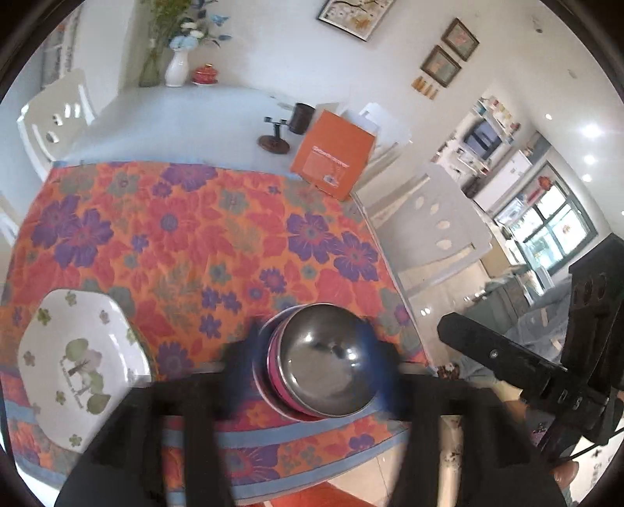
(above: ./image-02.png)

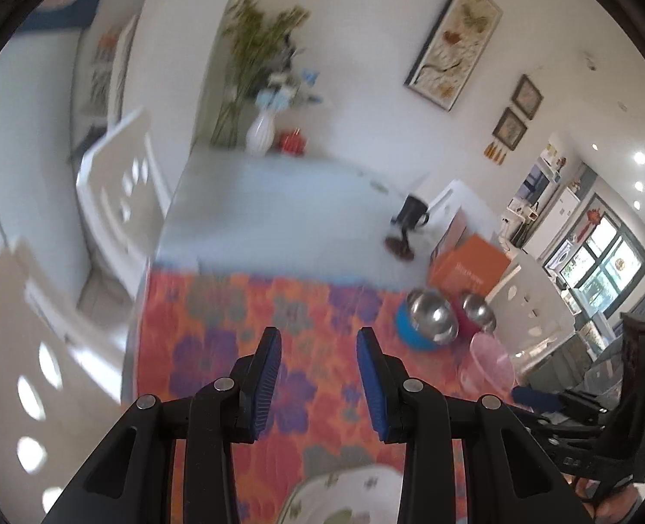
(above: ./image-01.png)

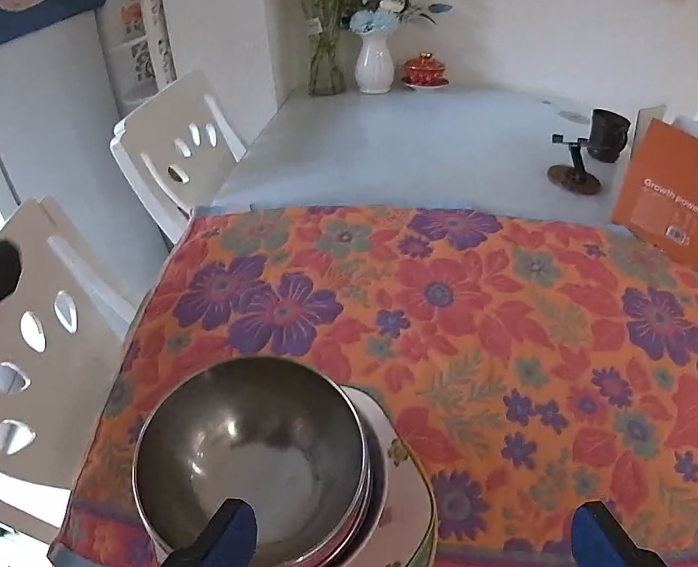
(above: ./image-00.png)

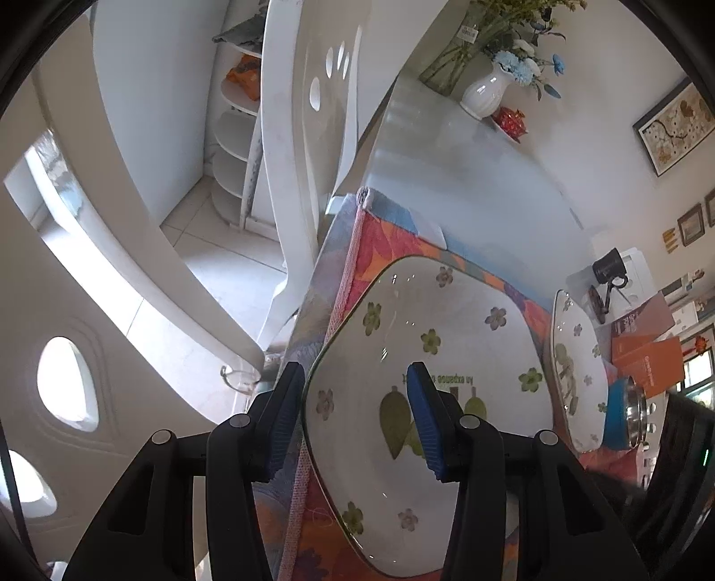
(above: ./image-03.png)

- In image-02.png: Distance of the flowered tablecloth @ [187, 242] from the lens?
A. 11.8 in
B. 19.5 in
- A.
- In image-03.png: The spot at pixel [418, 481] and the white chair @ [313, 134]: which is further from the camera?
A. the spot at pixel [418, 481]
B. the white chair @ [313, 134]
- B.
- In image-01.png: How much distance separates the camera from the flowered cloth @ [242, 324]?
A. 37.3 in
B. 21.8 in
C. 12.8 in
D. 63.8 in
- C.
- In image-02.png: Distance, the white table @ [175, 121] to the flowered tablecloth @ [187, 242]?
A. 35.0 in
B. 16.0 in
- B.
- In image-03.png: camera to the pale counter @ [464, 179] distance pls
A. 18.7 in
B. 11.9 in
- B.
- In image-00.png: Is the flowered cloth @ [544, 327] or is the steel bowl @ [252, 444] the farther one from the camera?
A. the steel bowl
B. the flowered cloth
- B.
